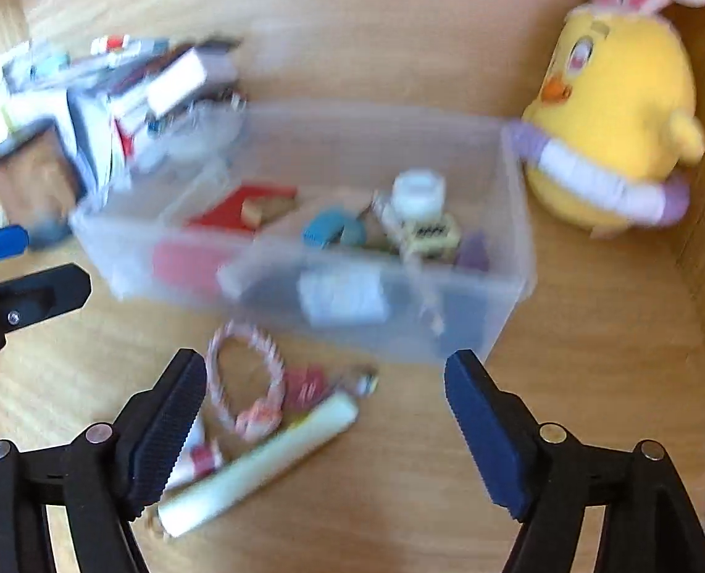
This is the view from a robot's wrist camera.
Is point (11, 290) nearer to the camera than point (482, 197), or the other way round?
point (11, 290)
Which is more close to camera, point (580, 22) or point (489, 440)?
point (489, 440)
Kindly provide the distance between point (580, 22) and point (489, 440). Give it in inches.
11 in
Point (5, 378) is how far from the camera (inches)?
8 in
